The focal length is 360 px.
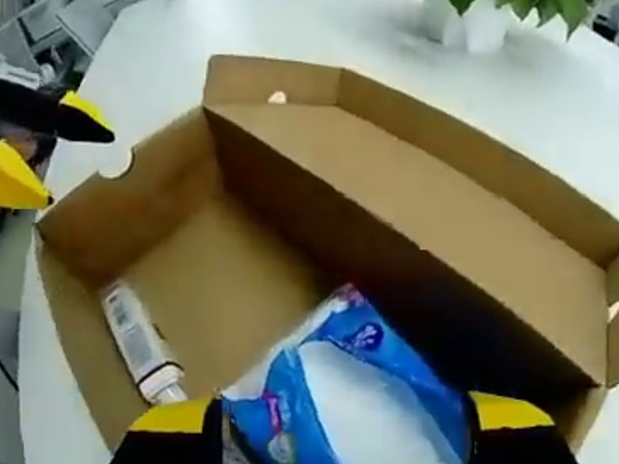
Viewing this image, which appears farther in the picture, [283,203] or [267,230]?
[267,230]

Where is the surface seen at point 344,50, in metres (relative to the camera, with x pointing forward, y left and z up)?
(0.485, -0.047, 0.272)

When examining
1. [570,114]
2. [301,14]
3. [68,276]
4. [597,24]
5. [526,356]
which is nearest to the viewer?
[526,356]

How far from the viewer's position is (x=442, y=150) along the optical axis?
277mm

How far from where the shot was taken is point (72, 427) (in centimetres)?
18.8

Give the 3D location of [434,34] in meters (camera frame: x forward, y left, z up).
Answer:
(0.488, -0.193, 0.320)

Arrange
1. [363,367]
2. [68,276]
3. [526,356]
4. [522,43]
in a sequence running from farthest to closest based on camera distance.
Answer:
[522,43] → [68,276] → [363,367] → [526,356]

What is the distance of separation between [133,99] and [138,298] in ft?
1.267

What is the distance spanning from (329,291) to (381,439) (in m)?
0.119

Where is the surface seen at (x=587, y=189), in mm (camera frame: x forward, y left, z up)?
(271, -268, 45)

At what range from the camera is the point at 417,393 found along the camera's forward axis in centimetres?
13.6

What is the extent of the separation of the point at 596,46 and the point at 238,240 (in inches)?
32.92

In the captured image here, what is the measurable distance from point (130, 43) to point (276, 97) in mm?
678

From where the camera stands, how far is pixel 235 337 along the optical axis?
0.723 ft

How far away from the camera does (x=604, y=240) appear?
0.641 feet

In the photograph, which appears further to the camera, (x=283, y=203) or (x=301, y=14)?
(x=301, y=14)

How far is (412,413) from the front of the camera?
0.432ft

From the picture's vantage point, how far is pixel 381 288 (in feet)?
0.623

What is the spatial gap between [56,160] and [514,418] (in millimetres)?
546

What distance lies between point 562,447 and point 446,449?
71 mm

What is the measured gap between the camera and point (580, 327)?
0.126 m

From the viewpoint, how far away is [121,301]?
21.4cm

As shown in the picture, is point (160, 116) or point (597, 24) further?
point (597, 24)
